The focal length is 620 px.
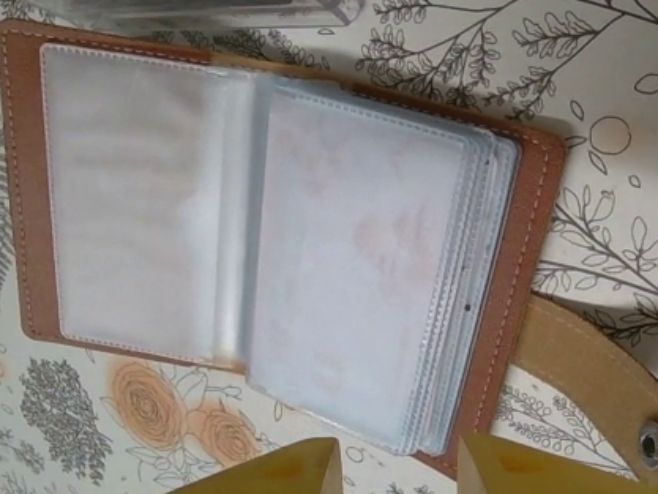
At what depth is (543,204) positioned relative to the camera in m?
0.142

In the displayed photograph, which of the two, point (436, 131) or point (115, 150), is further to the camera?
point (115, 150)

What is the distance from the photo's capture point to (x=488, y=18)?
140mm

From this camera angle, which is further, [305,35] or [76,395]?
[76,395]

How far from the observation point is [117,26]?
0.201m

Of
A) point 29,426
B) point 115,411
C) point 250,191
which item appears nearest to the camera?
point 250,191

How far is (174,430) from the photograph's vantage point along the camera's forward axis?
0.823ft

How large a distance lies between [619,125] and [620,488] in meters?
0.089

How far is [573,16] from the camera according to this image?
0.425ft

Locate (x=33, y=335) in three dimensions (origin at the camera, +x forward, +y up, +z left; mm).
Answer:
(215, -29, 97)

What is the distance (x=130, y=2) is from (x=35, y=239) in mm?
79

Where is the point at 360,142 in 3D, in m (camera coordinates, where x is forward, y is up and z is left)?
(0.151, 0.026, -0.008)

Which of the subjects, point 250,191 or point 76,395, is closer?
point 250,191

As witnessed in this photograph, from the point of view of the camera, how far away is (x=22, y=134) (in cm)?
18.5

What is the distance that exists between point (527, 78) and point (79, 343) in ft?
0.539

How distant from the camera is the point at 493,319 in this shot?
0.157 metres

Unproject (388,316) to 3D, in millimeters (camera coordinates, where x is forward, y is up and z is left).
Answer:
(164, -18, -16)

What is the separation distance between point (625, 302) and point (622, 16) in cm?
6.6

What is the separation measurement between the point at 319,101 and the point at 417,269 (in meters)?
0.049

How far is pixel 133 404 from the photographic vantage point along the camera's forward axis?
26.0 centimetres

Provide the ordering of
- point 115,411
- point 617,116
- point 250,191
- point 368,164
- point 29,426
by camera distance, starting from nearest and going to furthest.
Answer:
point 617,116, point 368,164, point 250,191, point 115,411, point 29,426

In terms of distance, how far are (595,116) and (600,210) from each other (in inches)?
0.87

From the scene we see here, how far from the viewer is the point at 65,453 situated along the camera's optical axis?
300 mm
